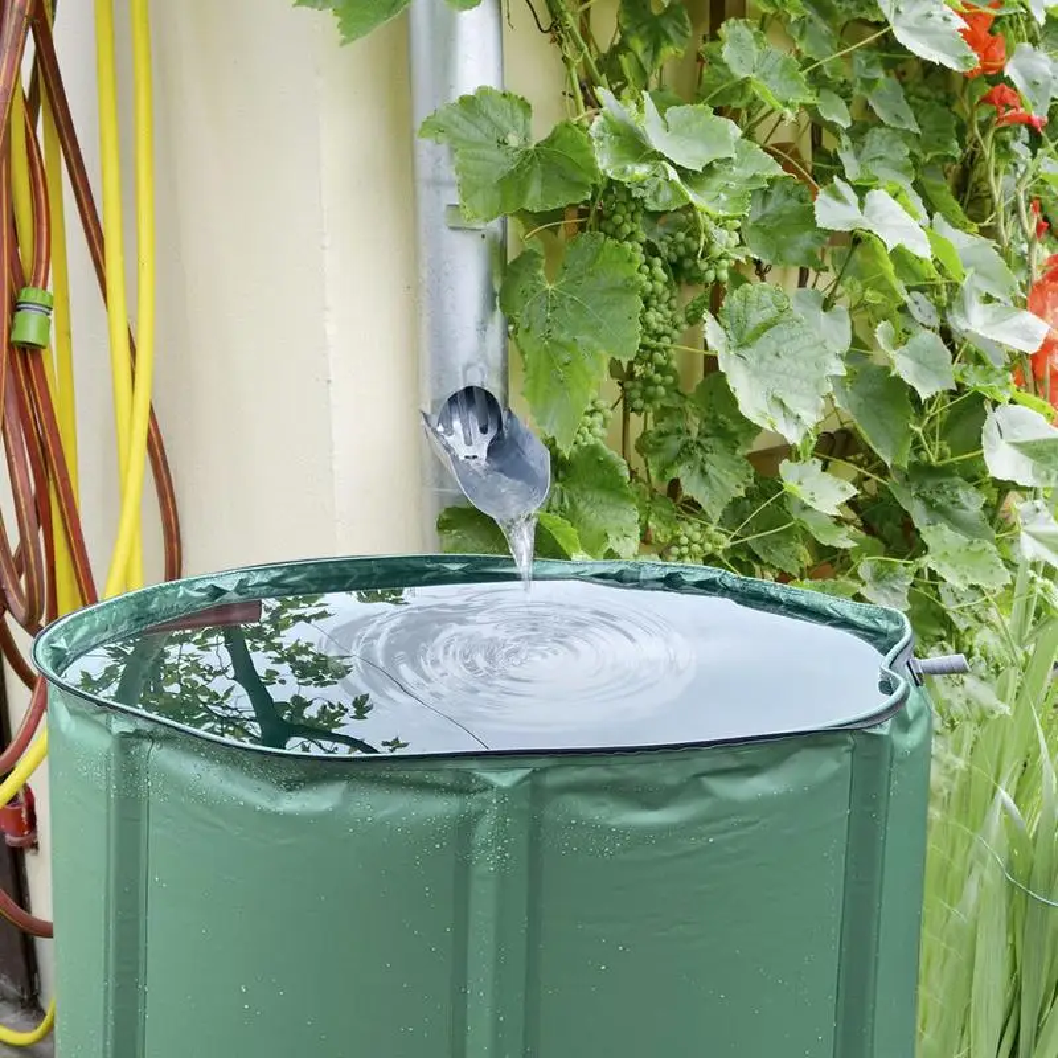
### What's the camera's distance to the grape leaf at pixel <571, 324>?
Around 1.51 meters

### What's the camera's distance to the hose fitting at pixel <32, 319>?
Around 1.56 meters

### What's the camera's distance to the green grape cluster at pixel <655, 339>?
Around 1.65 meters

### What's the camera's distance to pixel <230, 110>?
Around 1.54 meters

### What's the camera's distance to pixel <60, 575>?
Around 1.66 meters

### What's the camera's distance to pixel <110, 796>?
Around 0.95 meters

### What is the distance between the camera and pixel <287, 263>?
Around 1.51 meters

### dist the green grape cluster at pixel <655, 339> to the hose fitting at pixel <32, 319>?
Around 0.56 meters

